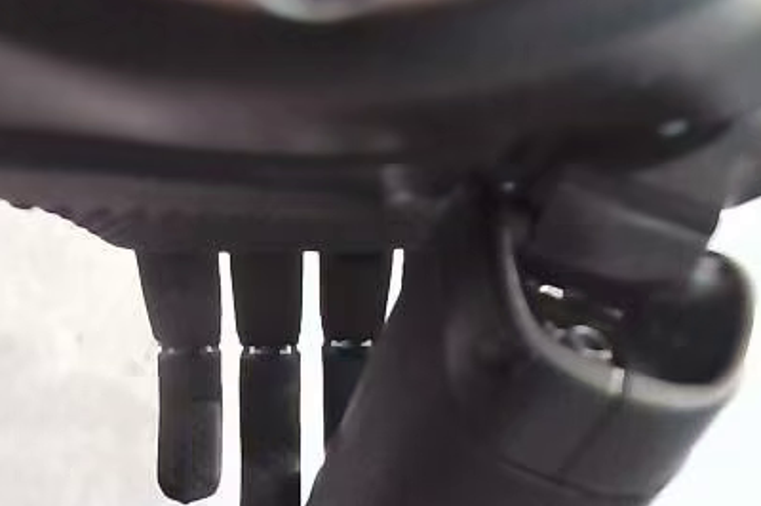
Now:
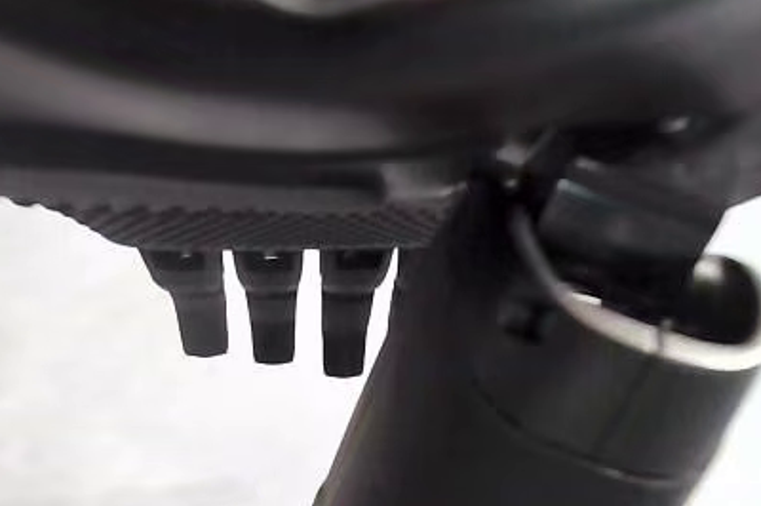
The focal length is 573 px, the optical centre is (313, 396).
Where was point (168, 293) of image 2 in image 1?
moved
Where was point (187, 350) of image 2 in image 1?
moved
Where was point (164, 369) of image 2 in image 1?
moved
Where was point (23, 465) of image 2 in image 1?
moved
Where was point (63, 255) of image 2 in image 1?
moved
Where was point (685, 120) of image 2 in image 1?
on the gripper
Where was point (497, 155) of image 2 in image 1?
on the gripper
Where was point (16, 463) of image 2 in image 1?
moved
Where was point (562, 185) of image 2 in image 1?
on the gripper
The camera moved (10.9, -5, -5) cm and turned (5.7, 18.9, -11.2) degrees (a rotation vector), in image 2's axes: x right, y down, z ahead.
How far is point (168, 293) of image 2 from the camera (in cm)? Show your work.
In image 1: it moved, so can't triangulate
Depth by eye ≈ 5.7 cm
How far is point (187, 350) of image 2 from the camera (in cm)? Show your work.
In image 1: it moved, so can't triangulate
Depth by eye ≈ 5.9 cm
